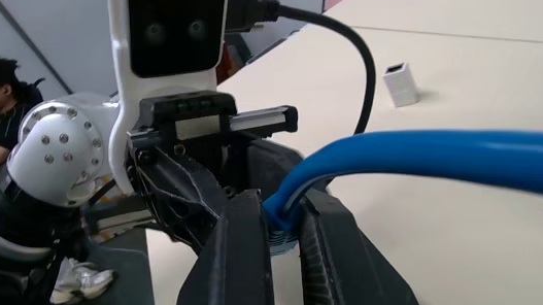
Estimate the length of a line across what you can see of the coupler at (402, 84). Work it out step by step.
Actual size ≈ 2.1 cm
Endpoints: (388, 90), (413, 81)
Size in pixels = √((413 - 388)² + (90 - 81)²) = 27 px
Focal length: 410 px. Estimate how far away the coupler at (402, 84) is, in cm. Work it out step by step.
Depth = focal length × actual size / size in pixels = 410 × 2.1 / 27 = 31.9 cm
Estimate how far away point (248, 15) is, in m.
0.183
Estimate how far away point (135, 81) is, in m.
0.171
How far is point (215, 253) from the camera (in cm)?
6.9
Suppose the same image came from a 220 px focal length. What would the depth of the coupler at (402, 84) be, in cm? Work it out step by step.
Depth = focal length × actual size / size in pixels = 220 × 2.1 / 27 = 17.1 cm
